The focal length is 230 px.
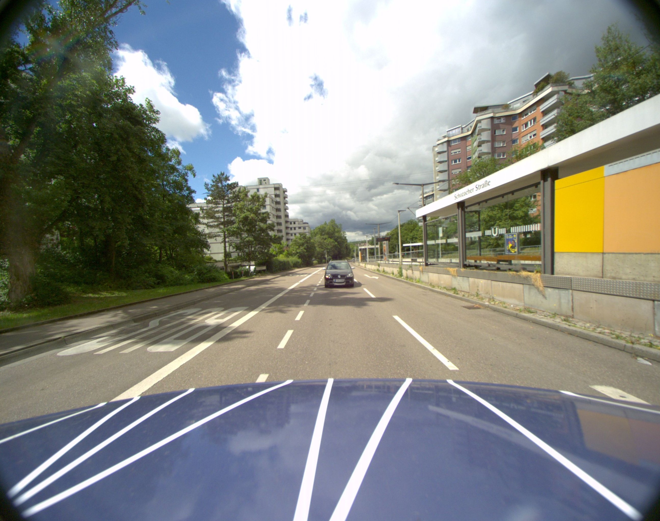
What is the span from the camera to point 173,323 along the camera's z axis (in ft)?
21.9

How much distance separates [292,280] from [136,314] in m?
12.0

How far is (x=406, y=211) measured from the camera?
55.5ft

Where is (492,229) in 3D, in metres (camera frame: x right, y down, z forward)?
(22.98, -4.79, 33.03)

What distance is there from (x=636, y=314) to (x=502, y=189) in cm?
396

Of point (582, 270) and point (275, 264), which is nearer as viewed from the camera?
point (582, 270)

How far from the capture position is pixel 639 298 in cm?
365

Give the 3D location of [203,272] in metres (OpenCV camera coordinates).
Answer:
(-10.51, 0.75, 19.12)

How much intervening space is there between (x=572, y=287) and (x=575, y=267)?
415mm

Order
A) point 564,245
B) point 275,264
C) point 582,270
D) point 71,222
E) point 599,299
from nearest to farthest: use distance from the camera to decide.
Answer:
point 599,299 < point 582,270 < point 564,245 < point 71,222 < point 275,264

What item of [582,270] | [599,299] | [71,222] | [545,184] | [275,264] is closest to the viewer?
[599,299]

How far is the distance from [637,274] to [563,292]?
3.81 ft

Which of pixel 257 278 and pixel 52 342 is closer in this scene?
pixel 52 342

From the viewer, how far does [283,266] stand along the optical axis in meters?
34.0

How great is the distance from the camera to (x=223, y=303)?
980 centimetres

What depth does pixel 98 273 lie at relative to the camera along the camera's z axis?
560 inches

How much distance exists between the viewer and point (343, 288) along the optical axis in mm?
13159

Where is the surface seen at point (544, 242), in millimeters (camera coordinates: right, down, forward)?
(4892, -463, 5314)

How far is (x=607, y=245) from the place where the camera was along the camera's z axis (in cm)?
411

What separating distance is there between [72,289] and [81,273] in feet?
6.78

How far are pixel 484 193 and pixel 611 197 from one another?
328 centimetres

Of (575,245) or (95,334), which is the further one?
(95,334)

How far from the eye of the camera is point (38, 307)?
25.8ft
